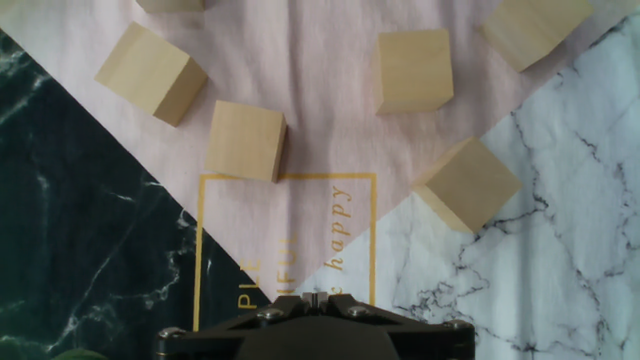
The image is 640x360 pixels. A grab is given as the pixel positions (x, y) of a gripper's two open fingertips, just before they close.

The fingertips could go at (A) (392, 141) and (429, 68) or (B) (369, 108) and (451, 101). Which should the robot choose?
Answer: B

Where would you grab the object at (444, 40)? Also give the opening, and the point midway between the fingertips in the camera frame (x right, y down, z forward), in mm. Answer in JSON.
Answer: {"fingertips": [[401, 30], [415, 121]], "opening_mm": 85, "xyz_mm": [79, -92, 416]}

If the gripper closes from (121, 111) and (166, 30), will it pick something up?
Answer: Yes

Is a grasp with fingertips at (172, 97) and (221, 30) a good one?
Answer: No

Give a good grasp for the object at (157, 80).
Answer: [[127, 116], [183, 39]]

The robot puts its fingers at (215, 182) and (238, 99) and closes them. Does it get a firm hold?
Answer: Yes

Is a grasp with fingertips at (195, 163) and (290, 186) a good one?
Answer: Yes

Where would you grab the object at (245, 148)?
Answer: [[205, 137], [292, 152]]

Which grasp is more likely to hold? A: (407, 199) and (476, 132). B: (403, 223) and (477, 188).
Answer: A

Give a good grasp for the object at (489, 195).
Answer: [[430, 153], [498, 215]]

